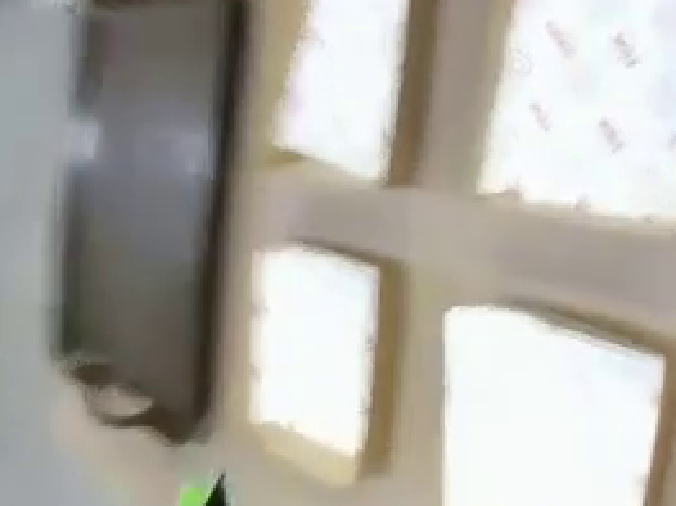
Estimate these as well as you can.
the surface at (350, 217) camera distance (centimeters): 61
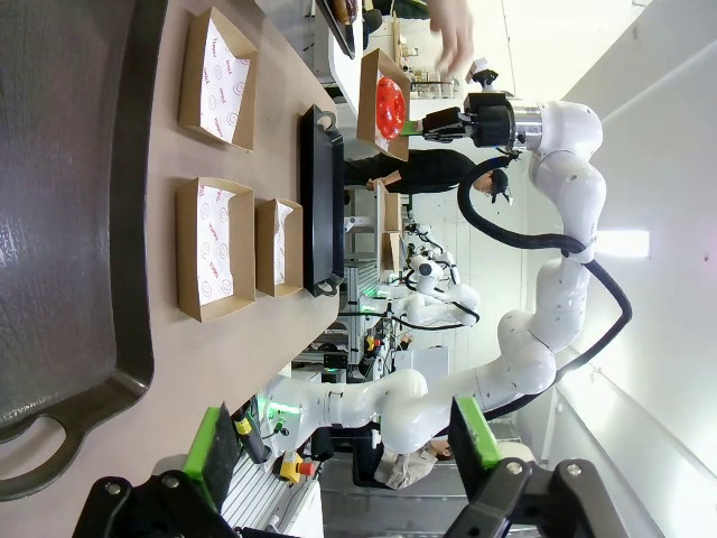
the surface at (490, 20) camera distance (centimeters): 396
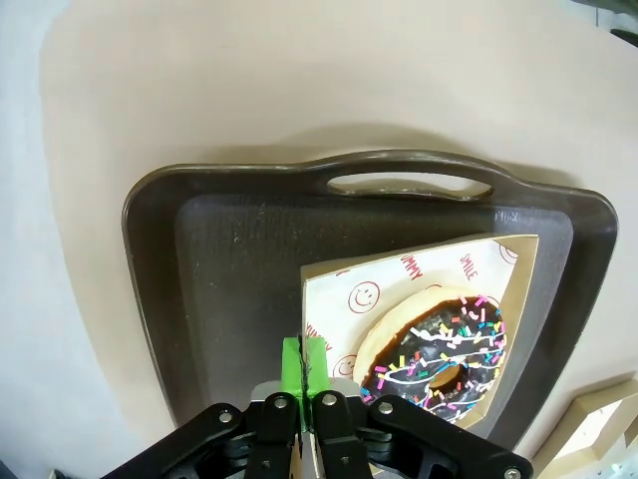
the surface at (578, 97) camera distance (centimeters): 17
